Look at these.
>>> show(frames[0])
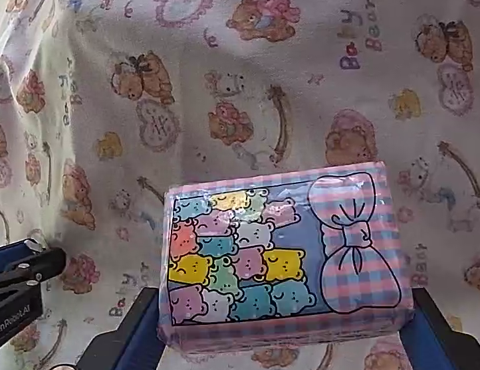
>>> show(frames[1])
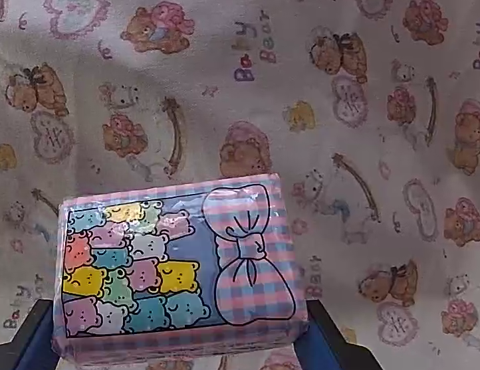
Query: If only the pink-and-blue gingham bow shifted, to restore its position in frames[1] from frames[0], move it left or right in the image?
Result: left
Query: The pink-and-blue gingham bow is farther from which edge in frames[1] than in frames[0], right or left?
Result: right
